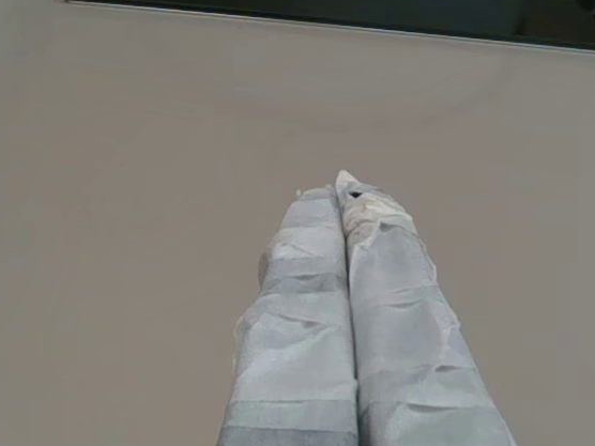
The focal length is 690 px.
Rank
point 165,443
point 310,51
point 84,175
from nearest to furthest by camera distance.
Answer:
point 165,443
point 84,175
point 310,51

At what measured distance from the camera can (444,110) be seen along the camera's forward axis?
33.1cm

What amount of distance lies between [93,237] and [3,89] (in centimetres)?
10.4

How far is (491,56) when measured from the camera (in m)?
0.360

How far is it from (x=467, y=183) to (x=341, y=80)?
0.273 feet

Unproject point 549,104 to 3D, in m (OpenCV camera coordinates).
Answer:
(0.123, -0.058, 0.339)

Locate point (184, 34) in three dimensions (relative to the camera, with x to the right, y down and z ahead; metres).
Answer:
(-0.059, -0.097, 0.357)

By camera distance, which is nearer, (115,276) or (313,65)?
(115,276)

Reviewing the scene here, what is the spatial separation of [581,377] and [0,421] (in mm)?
204

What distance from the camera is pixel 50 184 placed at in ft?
0.955

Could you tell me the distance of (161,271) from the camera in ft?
0.875

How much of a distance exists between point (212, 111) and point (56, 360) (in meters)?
0.138

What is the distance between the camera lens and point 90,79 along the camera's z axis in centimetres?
33.3

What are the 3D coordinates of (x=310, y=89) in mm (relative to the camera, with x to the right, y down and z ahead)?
(6, -65, 336)

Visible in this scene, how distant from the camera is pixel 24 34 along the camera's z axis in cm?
35.1

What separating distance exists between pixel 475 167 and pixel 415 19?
10.7 cm

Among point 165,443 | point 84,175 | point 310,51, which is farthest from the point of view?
point 310,51

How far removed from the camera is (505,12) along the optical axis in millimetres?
382

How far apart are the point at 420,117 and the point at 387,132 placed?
1.9 cm

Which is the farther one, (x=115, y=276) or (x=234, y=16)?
(x=234, y=16)

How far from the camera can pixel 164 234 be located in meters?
0.277

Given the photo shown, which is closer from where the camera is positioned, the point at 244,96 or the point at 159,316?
the point at 159,316

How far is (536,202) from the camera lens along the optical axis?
29.8 cm
